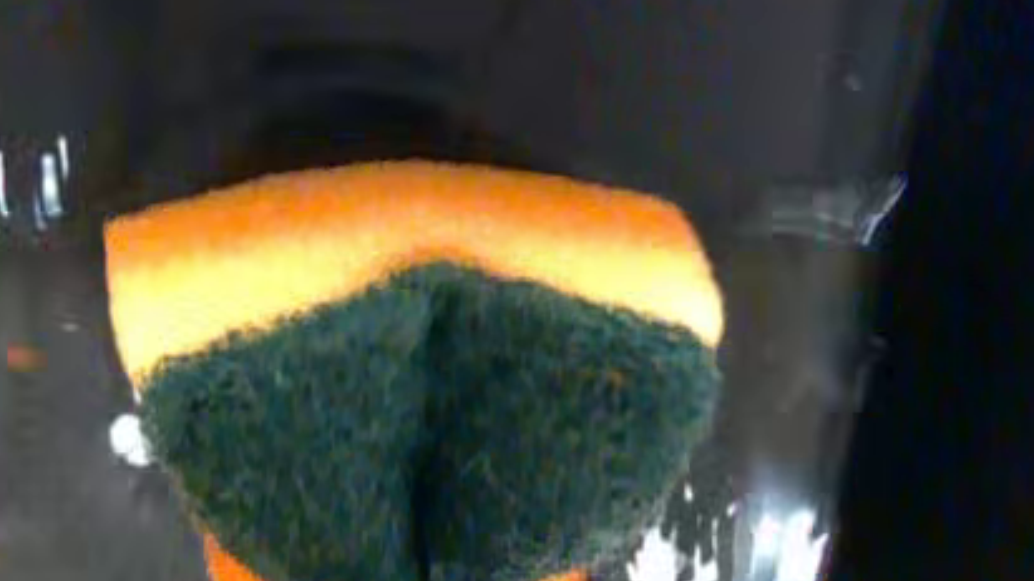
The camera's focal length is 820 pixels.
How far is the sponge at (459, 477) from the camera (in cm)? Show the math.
Physical size ≈ 5.6 cm
Endpoints: (177, 477), (678, 477)
Size in pixels = 678 - 177 = 501 px
Depth = focal length * physical size / size in pixels = 820 * 5.6 / 501 = 9.2 cm
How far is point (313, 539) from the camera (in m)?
0.09
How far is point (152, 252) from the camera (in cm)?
8.6
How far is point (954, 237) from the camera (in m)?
0.11
